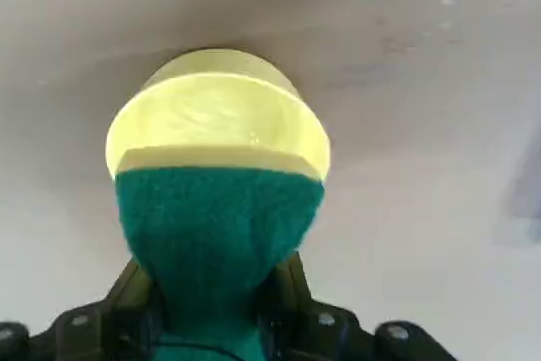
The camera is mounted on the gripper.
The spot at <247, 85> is 0.045 metres above the work surface.
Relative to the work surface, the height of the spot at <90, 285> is 0.000 metres.
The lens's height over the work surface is 0.191 metres.
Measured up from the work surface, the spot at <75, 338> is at 0.152 metres.
